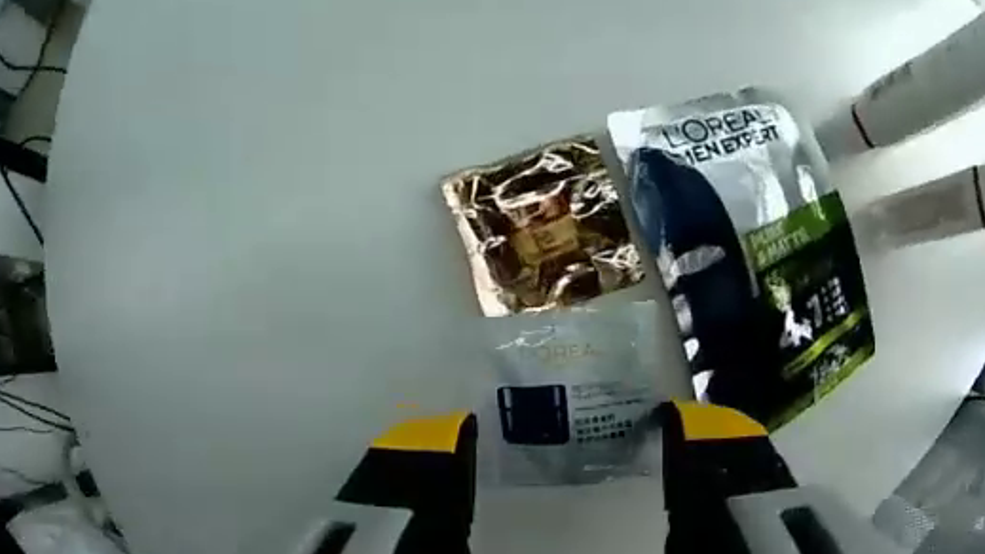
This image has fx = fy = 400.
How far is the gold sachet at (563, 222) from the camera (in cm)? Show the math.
Actual size ≈ 6.1 cm
Edges: (467, 255), (620, 203)
Size in the image = √((620 − 467)² + (255 − 203)²) = 162 px
Depth = focal length × actual size ÷ size in the image = 400 × 6.1 ÷ 162 = 15.1 cm
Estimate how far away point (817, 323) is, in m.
0.15
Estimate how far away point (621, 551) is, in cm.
13.1
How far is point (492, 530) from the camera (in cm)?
12.8
